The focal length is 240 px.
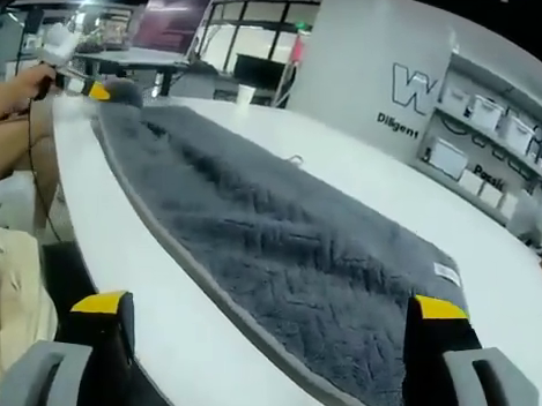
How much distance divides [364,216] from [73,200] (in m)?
0.367

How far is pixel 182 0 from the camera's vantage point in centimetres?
55.9

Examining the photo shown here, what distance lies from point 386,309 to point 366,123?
2.745 metres

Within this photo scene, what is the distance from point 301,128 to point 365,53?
2.243m

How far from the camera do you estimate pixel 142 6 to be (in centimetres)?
343.0

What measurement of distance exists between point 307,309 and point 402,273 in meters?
0.135

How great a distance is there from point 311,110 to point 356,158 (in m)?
2.342

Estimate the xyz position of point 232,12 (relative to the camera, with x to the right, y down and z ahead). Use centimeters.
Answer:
(-71.2, -370.9, 365.5)

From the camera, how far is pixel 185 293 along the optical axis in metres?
0.154

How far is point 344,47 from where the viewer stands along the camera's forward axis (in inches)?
92.58

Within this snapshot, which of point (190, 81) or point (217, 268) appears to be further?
point (190, 81)

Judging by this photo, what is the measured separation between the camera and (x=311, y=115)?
2.828 m

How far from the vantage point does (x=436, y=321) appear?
2.93 inches

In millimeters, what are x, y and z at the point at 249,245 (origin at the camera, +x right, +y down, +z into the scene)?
(-19, 37, 212)

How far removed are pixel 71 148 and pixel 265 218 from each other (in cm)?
29.3

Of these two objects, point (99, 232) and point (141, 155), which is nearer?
point (99, 232)

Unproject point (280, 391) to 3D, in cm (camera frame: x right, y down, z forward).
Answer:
(0.7, 11.1, 11.1)

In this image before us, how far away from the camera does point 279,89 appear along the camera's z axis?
2.744 metres

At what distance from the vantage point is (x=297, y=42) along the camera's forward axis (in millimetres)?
2406

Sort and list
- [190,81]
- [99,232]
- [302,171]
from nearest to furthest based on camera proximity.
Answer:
[99,232] → [302,171] → [190,81]

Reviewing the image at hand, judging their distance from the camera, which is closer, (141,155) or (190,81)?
(141,155)

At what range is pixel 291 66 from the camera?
2.534m

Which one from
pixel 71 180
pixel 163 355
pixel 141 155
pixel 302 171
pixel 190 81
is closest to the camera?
pixel 163 355
